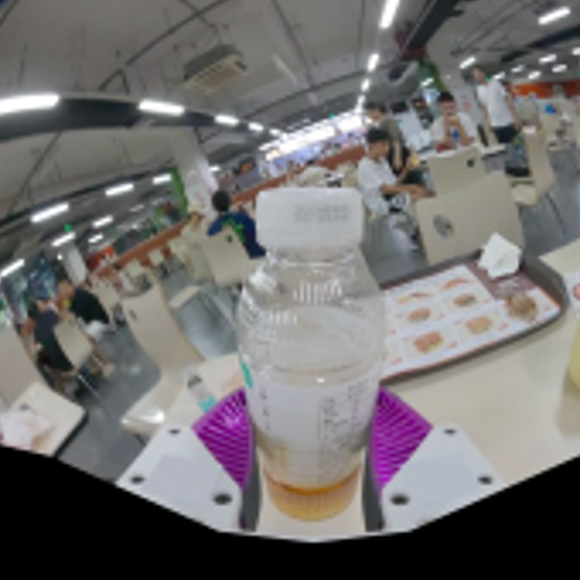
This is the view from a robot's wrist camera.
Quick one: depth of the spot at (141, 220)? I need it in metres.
The distance from the camera to the spot at (141, 220) comes out to 7.21 metres.

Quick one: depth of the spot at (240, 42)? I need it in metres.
The distance from the camera to the spot at (240, 42) comes out to 3.67 metres.

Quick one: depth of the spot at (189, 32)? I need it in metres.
The distance from the camera to the spot at (189, 32) comes out to 2.84 metres.

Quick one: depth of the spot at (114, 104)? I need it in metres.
The distance from the camera to the spot at (114, 104) comes out to 2.68 metres.

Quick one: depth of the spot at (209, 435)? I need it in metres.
The distance from the camera to the spot at (209, 435) comes out to 0.10 metres.

